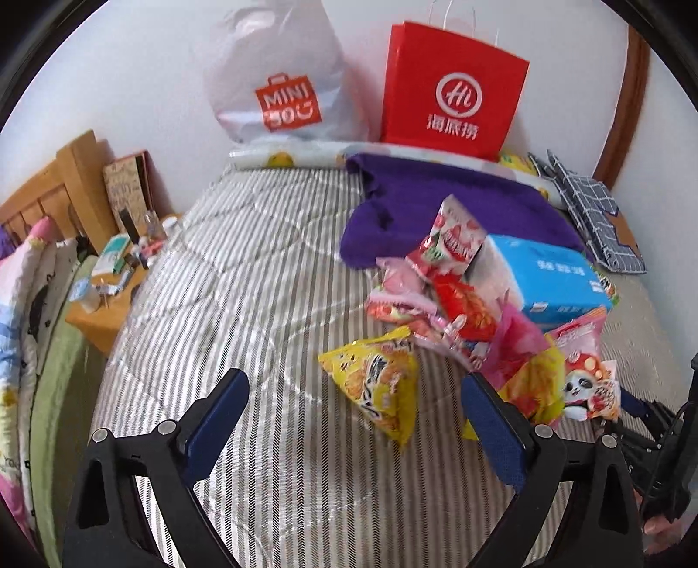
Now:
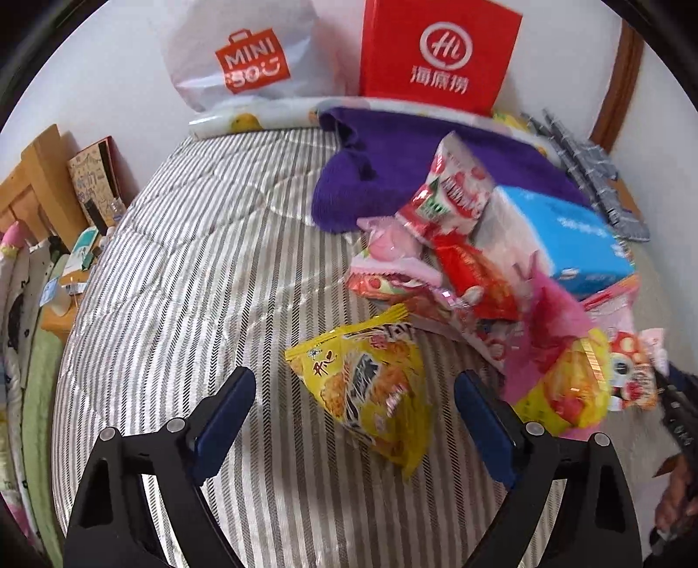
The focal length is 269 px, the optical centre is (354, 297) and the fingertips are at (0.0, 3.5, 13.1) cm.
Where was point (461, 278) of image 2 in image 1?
[452, 309]
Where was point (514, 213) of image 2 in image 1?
[498, 258]
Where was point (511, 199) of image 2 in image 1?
[497, 246]
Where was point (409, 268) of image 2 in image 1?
[413, 300]
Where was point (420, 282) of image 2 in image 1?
[421, 310]
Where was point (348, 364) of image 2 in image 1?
[366, 362]
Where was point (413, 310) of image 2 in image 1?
[414, 331]
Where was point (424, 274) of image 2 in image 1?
[424, 305]
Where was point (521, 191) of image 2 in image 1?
[508, 239]
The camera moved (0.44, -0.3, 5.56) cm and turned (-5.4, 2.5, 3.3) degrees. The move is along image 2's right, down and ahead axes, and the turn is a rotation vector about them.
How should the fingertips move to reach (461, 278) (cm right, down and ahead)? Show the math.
Match in image 1: (452, 309)
Lens distortion: small
With the camera's turn undone = (452, 309) rotated by (5.4, -2.5, -3.3) degrees = (439, 278)
Parallax in x = 439 - 461 = -22 px
Pixels from centre = 439 - 354 = 85 px
Depth = (focal length × move right - pixels from centre × move ahead) / parallax = (269 × 0.44 - 85 × 5.56) / (-22) = (118.36 - 472.6) / (-22) = -354.24 / (-22) = 16.1 cm
Right of the camera ≈ 6.8 cm
Down from the camera ≈ -1.2 cm
Offset = (right, down, depth) - fingertips = (6.8, -1.2, 16.1) - (0.0, 3.5, 13.1) = (6.8, -4.7, 3.0) cm
Between the fingers? no
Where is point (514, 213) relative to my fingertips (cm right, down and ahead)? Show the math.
Match in image 1: (498, 258)
Lens distortion: too large to triangulate
Depth ≈ 15.7 cm
Right of the camera ≈ 11.1 cm
Down from the camera ≈ -5.9 cm
Offset = (right, down, depth) - fingertips = (11.1, -5.9, 15.7) - (0.0, 3.5, 13.1) = (11.1, -9.4, 2.6) cm
Between the fingers? no
